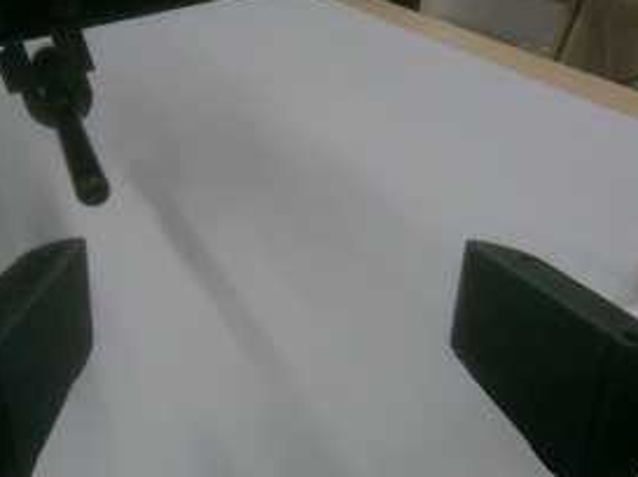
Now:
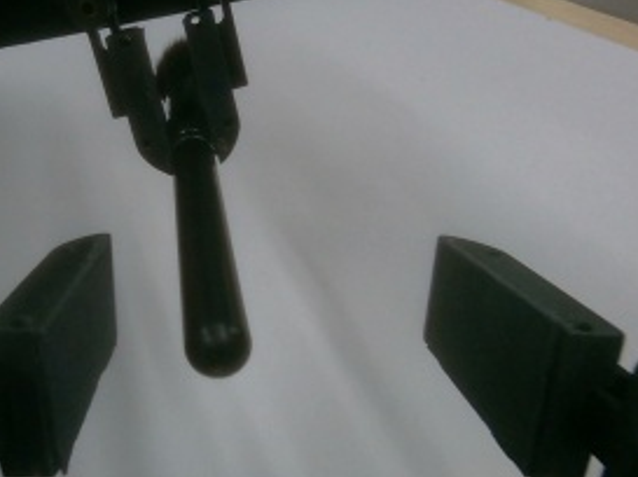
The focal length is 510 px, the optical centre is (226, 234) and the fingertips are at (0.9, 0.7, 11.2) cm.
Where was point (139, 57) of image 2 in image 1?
[21, 55]
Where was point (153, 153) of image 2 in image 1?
[40, 115]
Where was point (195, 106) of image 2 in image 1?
[61, 86]
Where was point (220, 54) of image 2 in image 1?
[80, 51]
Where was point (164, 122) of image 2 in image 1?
[43, 97]
